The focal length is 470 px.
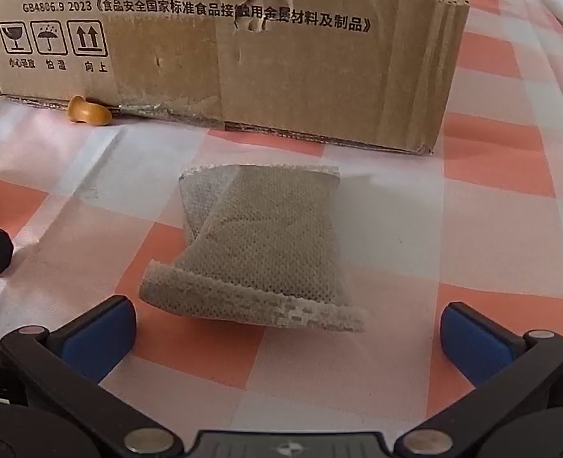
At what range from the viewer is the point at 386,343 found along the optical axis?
14.8 centimetres

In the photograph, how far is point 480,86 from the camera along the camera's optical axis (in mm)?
256

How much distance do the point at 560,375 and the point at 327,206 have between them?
9.6 centimetres

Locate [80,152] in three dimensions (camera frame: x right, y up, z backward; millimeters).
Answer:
(-96, 35, -210)

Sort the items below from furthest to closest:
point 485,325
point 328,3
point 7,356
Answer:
1. point 328,3
2. point 485,325
3. point 7,356

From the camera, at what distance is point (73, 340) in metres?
0.10

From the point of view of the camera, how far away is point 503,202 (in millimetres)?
191

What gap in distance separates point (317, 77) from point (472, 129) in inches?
3.65

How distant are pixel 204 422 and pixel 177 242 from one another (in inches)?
2.85

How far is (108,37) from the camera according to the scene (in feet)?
0.63

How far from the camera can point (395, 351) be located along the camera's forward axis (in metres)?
0.15

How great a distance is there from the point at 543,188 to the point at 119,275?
0.19m

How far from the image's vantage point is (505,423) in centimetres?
6.3

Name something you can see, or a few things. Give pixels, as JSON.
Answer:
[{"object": "grey mesh pouch", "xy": [258, 251]}]

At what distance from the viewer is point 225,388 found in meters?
0.14

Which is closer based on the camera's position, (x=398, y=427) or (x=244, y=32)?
(x=398, y=427)

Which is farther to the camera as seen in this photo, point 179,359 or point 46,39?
point 46,39

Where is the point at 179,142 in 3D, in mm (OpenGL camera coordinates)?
(-48, 40, -216)
